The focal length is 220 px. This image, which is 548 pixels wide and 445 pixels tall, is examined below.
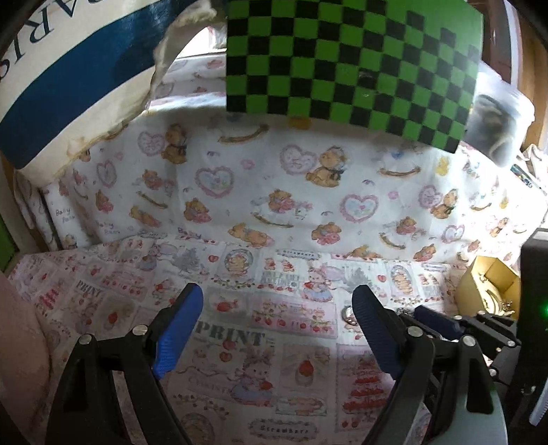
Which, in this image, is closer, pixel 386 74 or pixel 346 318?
pixel 386 74

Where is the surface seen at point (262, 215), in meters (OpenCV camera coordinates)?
(-0.011, -0.006, 0.201)

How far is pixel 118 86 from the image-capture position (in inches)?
4.58

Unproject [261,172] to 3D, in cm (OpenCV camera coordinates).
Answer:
(-1.0, -4.1, 17.3)

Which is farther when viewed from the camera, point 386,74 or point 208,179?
point 208,179

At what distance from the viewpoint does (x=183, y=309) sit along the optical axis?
8.8 centimetres

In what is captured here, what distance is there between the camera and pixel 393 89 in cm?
9.9

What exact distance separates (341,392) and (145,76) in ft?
0.947

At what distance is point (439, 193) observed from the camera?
160mm

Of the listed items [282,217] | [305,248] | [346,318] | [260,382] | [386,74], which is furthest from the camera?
[305,248]

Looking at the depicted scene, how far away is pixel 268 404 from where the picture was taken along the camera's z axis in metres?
0.105

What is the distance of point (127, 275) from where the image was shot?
0.183m

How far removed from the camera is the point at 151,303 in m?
0.160

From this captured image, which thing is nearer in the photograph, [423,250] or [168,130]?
[168,130]

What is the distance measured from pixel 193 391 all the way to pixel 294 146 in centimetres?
19.4

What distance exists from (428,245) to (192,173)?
0.854 feet

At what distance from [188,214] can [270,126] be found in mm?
122

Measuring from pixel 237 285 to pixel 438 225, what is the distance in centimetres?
21.5

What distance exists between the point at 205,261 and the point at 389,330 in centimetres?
17.7

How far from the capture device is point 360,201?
0.180 m

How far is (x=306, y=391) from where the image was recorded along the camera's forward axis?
11.4 cm

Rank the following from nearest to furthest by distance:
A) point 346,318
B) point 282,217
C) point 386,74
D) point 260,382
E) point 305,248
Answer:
point 386,74 < point 260,382 < point 346,318 < point 282,217 < point 305,248

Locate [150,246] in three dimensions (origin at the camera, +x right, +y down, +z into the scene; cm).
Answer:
(-14.0, 2.7, 21.4)
